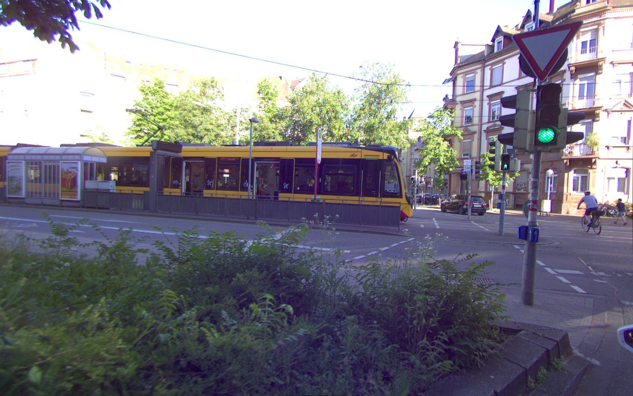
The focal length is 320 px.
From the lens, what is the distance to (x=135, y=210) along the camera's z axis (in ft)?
47.0

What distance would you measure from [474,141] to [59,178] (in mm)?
37321

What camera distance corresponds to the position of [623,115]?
84.0 ft

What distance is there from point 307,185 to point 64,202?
12216mm

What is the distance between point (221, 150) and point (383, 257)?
11.2 m

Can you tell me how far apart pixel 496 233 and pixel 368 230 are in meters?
4.42

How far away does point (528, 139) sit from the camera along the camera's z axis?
4.90 m

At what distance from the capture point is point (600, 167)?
85.5 ft

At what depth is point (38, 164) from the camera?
16.6 metres

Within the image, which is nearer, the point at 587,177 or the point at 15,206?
the point at 15,206

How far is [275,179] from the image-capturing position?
1801 centimetres

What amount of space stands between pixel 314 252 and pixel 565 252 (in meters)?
6.63

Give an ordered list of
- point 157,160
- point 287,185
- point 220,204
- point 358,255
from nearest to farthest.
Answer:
point 358,255
point 220,204
point 287,185
point 157,160

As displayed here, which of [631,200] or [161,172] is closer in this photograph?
[161,172]

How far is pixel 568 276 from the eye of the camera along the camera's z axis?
250 inches

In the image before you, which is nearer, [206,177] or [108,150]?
[206,177]

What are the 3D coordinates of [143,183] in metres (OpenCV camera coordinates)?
(-9.41, -0.84, 17.38)

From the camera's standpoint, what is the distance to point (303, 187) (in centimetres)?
1484

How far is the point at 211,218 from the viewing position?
12822 millimetres

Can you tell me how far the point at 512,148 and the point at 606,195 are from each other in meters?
29.4

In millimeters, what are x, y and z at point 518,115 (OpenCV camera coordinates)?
(2901, -1179, 4709)

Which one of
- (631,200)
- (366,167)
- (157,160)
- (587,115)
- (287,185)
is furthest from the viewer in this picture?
(587,115)

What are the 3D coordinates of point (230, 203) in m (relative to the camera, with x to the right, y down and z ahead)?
(-3.66, 0.12, 13.50)
